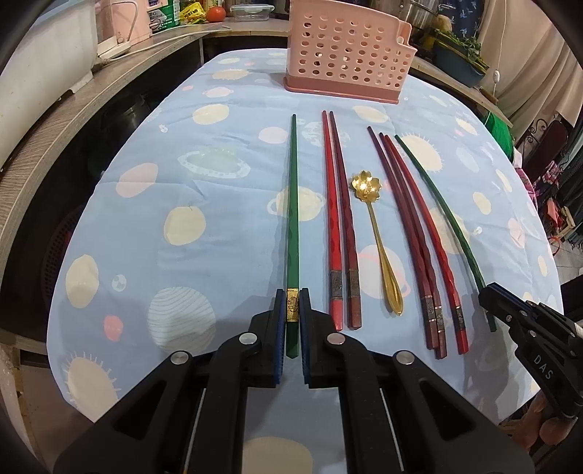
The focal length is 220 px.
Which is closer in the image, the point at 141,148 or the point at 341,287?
the point at 341,287

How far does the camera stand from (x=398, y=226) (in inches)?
6.70

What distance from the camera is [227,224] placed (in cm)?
15.6

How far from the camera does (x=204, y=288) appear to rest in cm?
13.3

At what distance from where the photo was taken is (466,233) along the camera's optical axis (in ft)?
0.573

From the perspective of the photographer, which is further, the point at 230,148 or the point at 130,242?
the point at 230,148

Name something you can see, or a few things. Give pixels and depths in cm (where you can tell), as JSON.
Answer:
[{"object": "gold flower spoon", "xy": [375, 226], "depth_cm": 16.8}, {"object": "pink perforated utensil basket", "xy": [346, 54], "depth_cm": 21.5}, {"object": "pink appliance", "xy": [123, 22]}, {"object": "wooden counter", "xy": [54, 120]}]

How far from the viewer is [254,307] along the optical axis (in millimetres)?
131

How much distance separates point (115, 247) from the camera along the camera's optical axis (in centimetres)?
13.7

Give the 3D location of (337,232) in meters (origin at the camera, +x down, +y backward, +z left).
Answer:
(-0.003, -0.158, -0.032)

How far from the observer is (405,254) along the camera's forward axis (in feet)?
0.519

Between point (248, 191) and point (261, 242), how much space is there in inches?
1.79

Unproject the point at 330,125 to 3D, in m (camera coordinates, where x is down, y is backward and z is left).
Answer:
(-0.125, -0.227, -0.043)

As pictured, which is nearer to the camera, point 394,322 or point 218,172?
point 394,322

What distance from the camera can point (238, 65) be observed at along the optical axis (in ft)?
1.037

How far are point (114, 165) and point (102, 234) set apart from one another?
0.090 metres

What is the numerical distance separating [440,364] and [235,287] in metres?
0.158

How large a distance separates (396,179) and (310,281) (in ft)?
0.441
